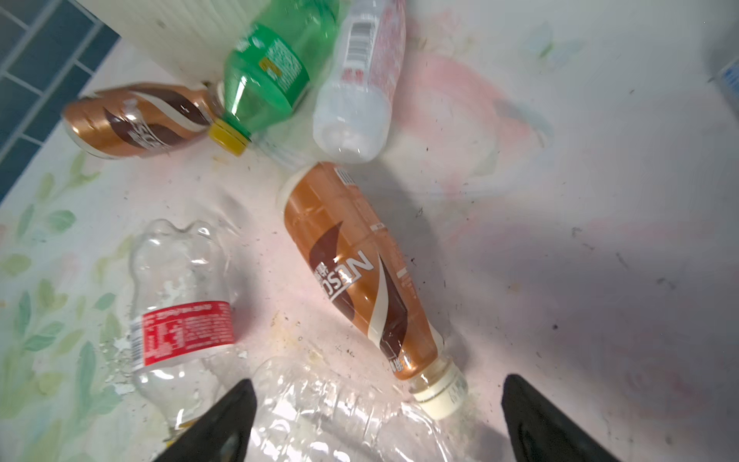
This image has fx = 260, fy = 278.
On which side of the brown Nescafe bottle @ <139, 119> does the gripper appear in the picture, right or left?
Right.
For the brown Nescafe bottle @ <139, 119>, the stationary target, which direction must the green bottle @ <283, 50> be moved horizontally in the image?
Left.
Should the gripper go down or up in the frame to widen its gap from the brown Nescafe bottle @ <139, 119>?
Down.
